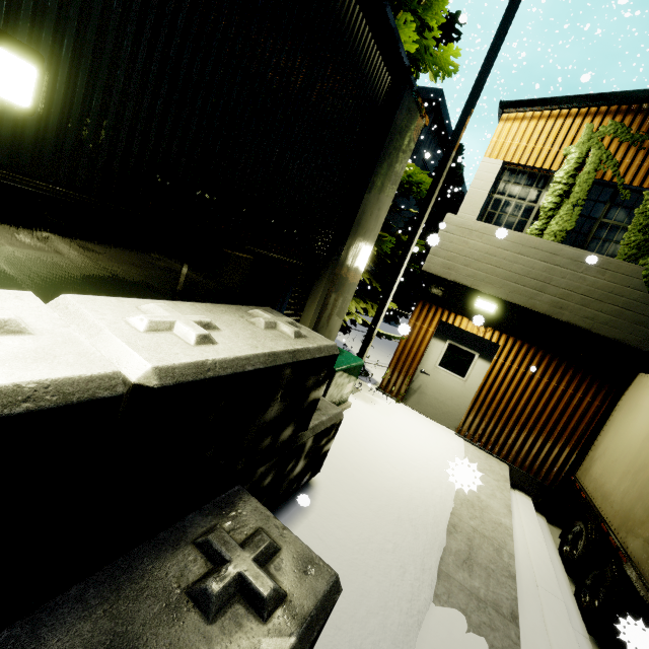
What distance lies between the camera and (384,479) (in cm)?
500

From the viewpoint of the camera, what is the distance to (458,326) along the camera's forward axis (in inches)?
321

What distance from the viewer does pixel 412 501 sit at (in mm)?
4668

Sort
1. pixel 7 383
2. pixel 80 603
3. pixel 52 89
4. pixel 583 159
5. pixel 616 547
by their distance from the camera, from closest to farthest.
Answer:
pixel 7 383
pixel 80 603
pixel 52 89
pixel 616 547
pixel 583 159

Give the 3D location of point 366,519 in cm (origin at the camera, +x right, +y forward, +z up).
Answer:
(52, 402, -242)

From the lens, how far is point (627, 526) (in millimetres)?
4617

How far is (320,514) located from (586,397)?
6515 mm

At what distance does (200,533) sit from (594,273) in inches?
327

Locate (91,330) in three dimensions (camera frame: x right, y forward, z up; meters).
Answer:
(-1.16, 1.61, -0.03)

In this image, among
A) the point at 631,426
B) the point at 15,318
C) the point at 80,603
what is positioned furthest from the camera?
the point at 631,426

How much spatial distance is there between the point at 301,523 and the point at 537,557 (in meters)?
4.23

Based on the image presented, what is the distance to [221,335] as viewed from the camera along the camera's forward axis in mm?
2131

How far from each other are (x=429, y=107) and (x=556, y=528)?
25462 millimetres

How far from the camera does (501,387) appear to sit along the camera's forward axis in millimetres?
7727

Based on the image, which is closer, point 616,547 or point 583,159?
point 616,547

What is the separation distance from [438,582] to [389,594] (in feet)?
3.16

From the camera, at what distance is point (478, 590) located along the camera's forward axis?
382 centimetres

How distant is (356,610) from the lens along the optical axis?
288 centimetres

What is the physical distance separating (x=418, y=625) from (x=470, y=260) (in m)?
7.02

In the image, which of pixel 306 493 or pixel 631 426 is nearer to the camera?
pixel 306 493

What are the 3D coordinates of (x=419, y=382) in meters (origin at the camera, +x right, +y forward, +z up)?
(2.55, 8.74, -1.57)

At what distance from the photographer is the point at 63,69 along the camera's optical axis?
1.64m

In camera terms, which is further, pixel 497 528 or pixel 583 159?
pixel 583 159
